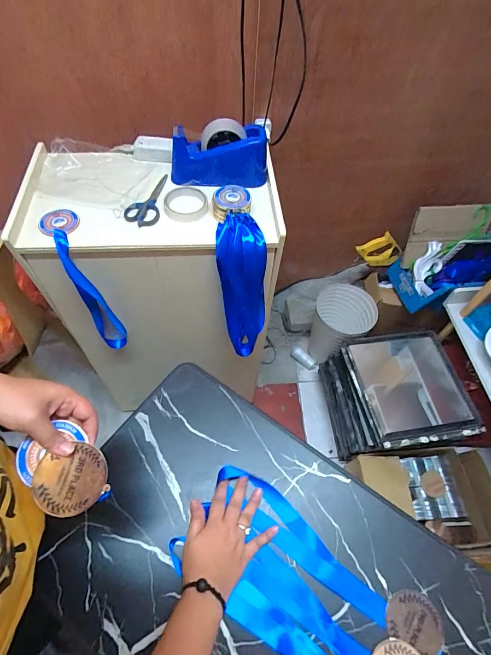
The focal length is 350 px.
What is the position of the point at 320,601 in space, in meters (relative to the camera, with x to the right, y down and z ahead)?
(0.105, 0.382, 0.489)

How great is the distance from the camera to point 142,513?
54.4cm

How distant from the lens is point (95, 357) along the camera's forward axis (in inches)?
39.78

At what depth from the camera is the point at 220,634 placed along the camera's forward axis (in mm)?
467

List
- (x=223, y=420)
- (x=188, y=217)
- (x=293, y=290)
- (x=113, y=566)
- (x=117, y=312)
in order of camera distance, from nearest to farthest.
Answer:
1. (x=113, y=566)
2. (x=223, y=420)
3. (x=188, y=217)
4. (x=117, y=312)
5. (x=293, y=290)

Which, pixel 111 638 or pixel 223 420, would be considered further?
pixel 223 420

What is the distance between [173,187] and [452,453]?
1.19 meters

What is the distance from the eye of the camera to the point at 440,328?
120.4 centimetres

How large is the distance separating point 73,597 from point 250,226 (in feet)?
2.19

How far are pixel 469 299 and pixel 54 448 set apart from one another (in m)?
1.19

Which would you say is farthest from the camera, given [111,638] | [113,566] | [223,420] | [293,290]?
[293,290]

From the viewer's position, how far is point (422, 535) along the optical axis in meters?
0.54

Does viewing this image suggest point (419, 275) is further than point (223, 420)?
Yes

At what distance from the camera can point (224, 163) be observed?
775 millimetres

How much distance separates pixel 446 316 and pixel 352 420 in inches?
18.67

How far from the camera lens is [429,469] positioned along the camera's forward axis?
112.6 cm

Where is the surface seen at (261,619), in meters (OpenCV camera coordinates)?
(0.022, 0.396, 0.475)

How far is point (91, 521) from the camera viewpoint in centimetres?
53.3

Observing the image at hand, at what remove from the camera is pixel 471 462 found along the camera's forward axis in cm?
106.2

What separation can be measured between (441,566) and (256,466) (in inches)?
12.03

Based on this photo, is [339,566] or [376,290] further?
[376,290]

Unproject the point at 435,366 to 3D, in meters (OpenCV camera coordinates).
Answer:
(0.667, 0.135, 1.230)

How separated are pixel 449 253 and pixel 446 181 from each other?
0.25 m
